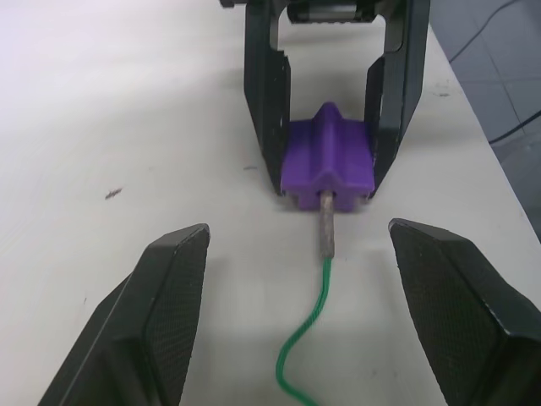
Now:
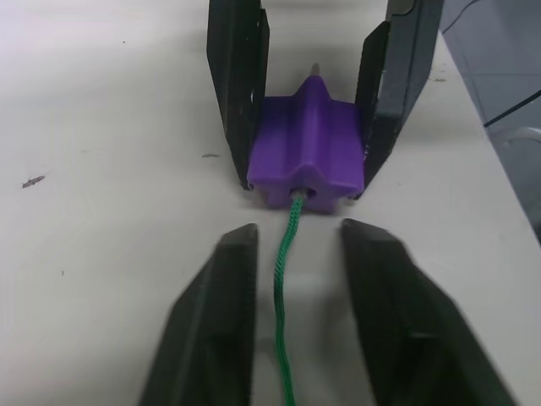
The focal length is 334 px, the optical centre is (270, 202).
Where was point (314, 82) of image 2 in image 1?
[329, 107]
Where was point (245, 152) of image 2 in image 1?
[277, 163]
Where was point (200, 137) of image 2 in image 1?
[240, 154]
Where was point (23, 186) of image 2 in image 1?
[106, 197]
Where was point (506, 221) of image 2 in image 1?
[502, 211]
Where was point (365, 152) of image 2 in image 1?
[374, 159]
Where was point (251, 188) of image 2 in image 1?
[283, 193]
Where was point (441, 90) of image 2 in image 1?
[444, 104]
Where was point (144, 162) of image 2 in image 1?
[197, 176]
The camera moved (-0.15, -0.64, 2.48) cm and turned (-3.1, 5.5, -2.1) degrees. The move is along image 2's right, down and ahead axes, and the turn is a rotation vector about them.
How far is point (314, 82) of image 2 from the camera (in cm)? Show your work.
Same point in image 1: (329, 107)
Lens distortion: small
Corrected for the turn = (329, 107) rotated by (3.1, -5.5, 2.1) degrees = (301, 90)
Disparity in x = 301 - 314 = -13 px
Pixels from centre = 301 - 270 = 31 px
Depth = (focal length · move right - pixels from centre · move ahead) / disparity = (334 · (-0.15) - 31 · 2.48) / (-13) = (-50.1 - 76.88) / (-13) = -126.98 / (-13) = 9.8 cm
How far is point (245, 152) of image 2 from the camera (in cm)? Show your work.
Same point in image 1: (277, 163)
Lens distortion: small
Corrected for the turn = (277, 163) rotated by (3.1, -5.5, 2.1) degrees = (247, 144)
Disparity in y = 144 - 152 = -8 px, too small to triangulate
Depth by eye ≈ 9.6 cm
